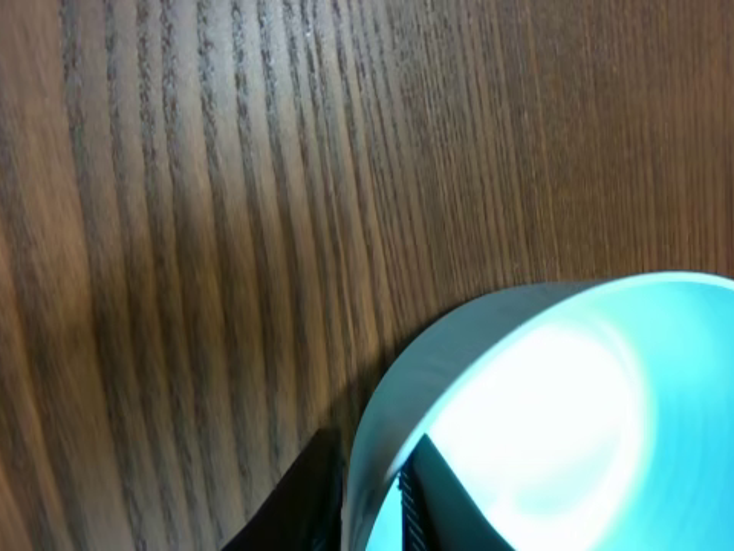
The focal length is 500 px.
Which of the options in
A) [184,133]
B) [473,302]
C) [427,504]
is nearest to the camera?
[427,504]

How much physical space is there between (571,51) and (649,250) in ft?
0.205

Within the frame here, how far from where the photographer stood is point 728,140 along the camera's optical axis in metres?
0.148

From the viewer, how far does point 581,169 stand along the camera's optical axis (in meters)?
0.136

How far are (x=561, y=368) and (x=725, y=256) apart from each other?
0.069 metres

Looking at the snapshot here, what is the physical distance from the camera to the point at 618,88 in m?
0.135

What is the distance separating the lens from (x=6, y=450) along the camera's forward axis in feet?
0.362

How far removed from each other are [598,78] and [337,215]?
0.081 m

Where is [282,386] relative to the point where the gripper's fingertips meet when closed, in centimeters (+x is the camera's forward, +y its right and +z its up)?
(2.9, -2.2, 0.6)

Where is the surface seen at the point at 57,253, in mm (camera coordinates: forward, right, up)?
(106, -66, 5)

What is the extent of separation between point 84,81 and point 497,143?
96 mm

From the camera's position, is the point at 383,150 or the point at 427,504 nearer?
the point at 427,504

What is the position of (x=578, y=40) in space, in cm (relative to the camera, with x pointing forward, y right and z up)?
(13.0, 5.6, 6.2)

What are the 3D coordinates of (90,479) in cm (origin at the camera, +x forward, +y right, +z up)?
(11.6, -6.4, -4.8)

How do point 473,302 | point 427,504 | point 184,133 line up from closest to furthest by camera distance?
point 427,504, point 184,133, point 473,302

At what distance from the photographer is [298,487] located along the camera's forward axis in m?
0.069

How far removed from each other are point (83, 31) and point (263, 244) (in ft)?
0.185

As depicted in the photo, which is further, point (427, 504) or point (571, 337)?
point (571, 337)

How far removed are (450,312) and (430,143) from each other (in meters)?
0.044

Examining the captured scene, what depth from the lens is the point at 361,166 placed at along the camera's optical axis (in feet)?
0.394

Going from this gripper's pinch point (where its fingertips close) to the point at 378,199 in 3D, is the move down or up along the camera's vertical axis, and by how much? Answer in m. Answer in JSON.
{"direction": "up", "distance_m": 0.053}

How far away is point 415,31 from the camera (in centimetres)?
11.8

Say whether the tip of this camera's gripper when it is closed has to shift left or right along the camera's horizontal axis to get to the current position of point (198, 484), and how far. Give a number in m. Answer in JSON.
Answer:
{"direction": "left", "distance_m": 0.043}

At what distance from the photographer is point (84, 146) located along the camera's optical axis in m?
0.104

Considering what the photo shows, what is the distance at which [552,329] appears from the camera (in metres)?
0.137

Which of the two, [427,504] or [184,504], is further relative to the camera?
[184,504]

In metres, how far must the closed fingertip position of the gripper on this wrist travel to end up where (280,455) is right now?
0.041
